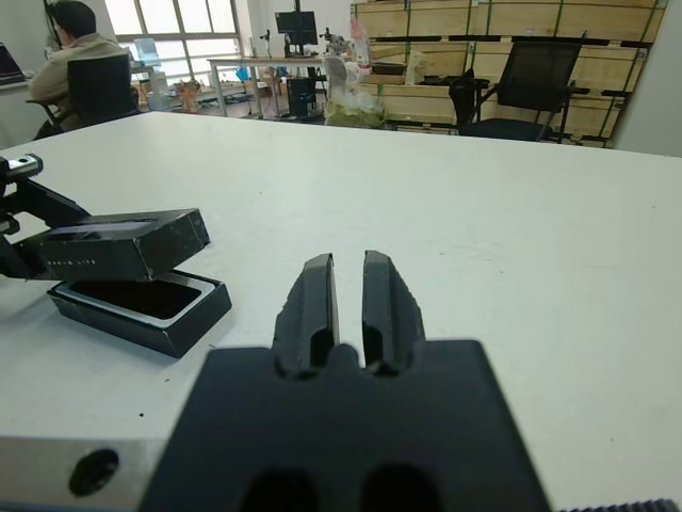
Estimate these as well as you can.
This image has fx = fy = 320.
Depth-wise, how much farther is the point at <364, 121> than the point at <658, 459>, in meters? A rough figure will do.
2.2
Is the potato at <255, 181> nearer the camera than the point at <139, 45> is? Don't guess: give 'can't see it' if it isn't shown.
can't see it
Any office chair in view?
Yes.
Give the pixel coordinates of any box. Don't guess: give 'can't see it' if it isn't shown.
<137, 303>
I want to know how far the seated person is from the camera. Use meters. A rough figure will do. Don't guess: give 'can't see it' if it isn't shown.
1.6
